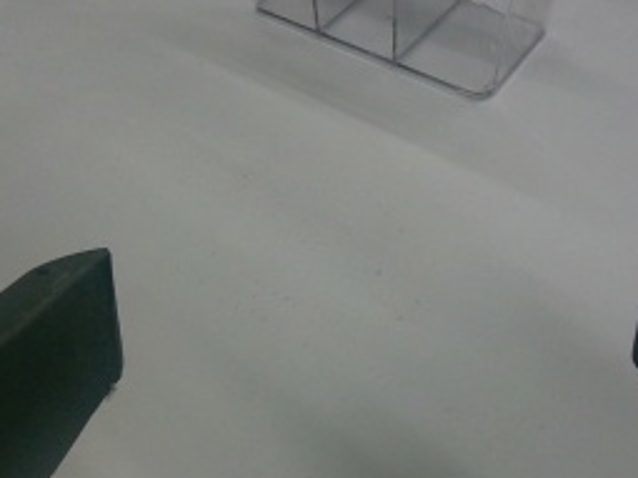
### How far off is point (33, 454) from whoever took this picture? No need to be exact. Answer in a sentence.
It's 69 millimetres away.

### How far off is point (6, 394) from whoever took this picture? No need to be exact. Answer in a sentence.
It's 64 millimetres away.

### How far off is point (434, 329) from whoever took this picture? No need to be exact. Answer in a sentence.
It's 163 millimetres away.

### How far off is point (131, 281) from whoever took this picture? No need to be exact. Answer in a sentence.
It's 184 millimetres away.

